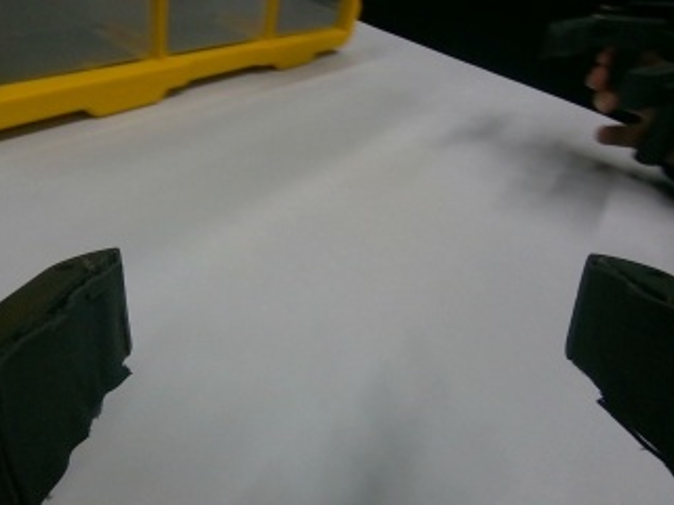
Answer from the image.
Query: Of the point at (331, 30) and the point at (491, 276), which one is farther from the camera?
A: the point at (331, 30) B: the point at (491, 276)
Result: A: the point at (331, 30)
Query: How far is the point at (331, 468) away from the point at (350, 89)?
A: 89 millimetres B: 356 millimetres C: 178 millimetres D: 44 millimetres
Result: B: 356 millimetres
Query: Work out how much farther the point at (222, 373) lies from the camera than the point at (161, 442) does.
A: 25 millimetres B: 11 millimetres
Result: A: 25 millimetres
